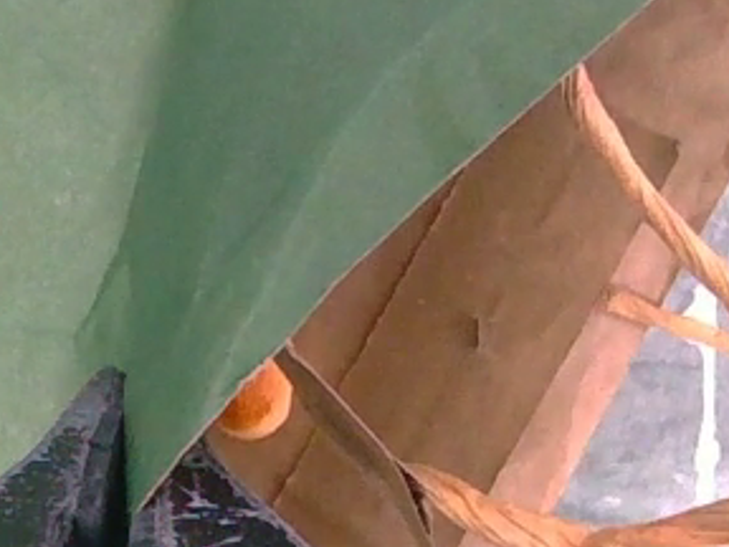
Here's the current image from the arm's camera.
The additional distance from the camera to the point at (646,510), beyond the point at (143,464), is 19.6cm.
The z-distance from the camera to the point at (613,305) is 24.5cm.
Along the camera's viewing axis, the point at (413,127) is 12.9cm out.
